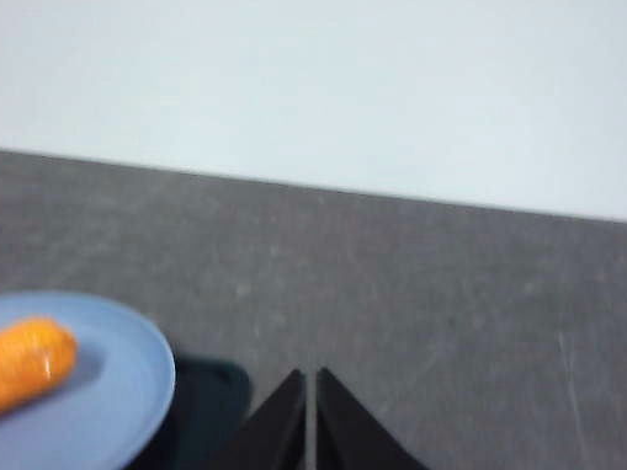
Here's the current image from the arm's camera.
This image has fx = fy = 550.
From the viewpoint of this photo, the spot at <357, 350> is forty-three centimetres away.
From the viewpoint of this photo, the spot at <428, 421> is thirty-seven centimetres away.
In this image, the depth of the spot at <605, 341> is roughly forty-seven centimetres.
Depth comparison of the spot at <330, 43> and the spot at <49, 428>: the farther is the spot at <330, 43>.
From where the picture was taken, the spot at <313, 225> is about sixty-two centimetres away.
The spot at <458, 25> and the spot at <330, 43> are fourteen centimetres apart.
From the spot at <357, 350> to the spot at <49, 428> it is twenty-two centimetres.
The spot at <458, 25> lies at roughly sixty-two centimetres from the camera.
